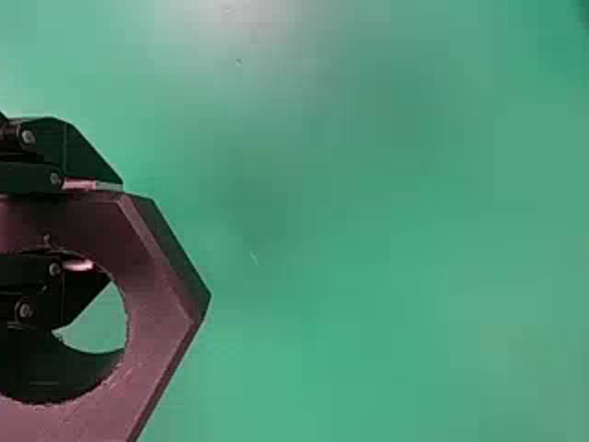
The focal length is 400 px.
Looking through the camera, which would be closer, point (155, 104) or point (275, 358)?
point (155, 104)

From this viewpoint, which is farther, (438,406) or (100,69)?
(438,406)

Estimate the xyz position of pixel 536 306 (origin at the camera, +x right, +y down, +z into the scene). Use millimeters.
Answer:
(219, 78, 364)

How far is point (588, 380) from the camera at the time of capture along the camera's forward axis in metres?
0.404

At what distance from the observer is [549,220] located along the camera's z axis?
0.351 metres

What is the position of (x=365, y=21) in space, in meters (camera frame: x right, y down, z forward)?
(0.047, -0.134, 0.267)

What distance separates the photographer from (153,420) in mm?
266

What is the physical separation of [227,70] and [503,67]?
213mm

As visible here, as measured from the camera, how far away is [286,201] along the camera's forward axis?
0.270m

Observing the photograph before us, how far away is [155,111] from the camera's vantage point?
234mm

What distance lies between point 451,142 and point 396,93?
0.198 ft

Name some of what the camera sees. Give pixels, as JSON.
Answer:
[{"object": "black nut", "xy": [157, 317]}]

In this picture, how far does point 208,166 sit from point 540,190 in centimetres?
27.8

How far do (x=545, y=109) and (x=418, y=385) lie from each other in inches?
9.86

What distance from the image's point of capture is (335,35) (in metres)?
0.262

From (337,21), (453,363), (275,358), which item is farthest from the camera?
(453,363)

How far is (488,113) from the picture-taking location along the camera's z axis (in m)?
0.311

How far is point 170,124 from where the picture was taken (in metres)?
0.238
